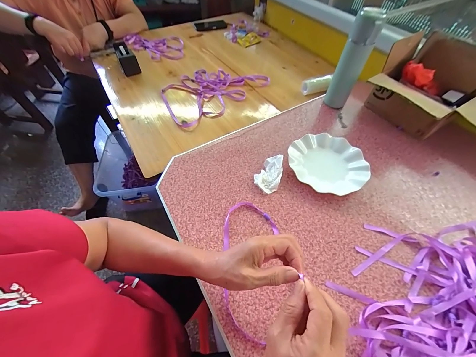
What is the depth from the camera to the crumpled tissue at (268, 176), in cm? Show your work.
Edge pixels: (268, 157), (268, 194)
Real size parallel to the image plane ≈ 8.7 cm
Apparent size = 194 - 157 = 37 px
Focal length ≈ 200 px
Depth = focal length · real size / apparent size = 200 · 8.7 / 37 = 47.0 cm
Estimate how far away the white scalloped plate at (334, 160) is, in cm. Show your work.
Edge pixels: (288, 165), (369, 165)
Real size parallel to the image plane ≈ 20.1 cm
Apparent size = 369 - 288 = 81 px
Depth = focal length · real size / apparent size = 200 · 20.1 / 81 = 49.6 cm
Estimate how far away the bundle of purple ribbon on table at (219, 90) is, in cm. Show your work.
Edge pixels: (170, 116), (268, 77)
Real size parallel to the image plane ≈ 38.5 cm
Apparent size = √((268 - 170)² + (116 - 77)²) = 105 px
Depth = focal length · real size / apparent size = 200 · 38.5 / 105 = 73.3 cm
